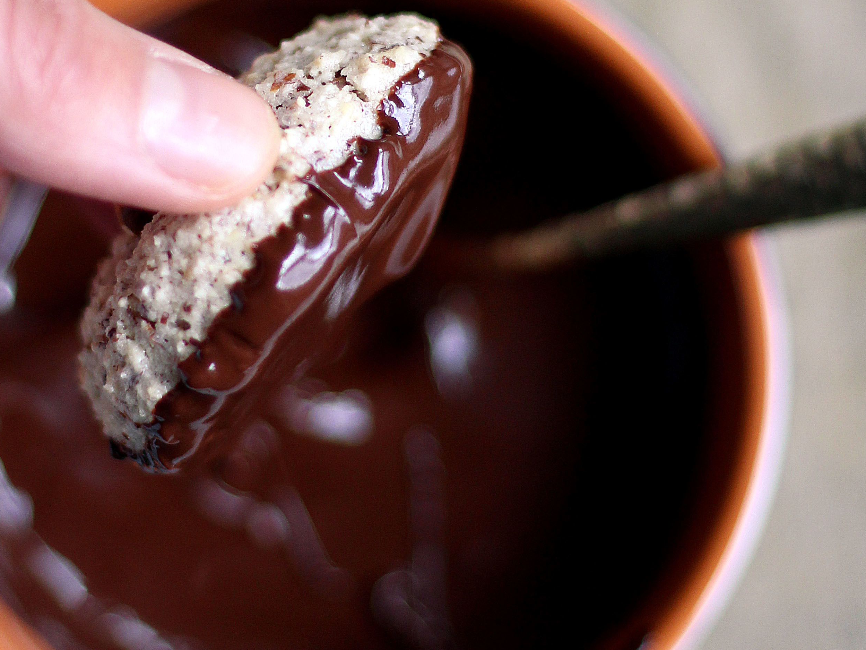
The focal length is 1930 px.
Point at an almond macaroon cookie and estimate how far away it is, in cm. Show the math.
Position in the image: (277, 238)
Opposite edges: (112, 439), (442, 40)
Apparent span = √((442 − 112)² + (439 − 40)²) = 518 px
Actual span ≈ 4.5 cm
Depth = focal length × actual span ÷ apparent span = 1930 × 4.5 ÷ 518 = 16.8 cm
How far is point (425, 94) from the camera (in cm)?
16.5
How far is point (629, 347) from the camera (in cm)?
22.6
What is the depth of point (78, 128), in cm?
17.5
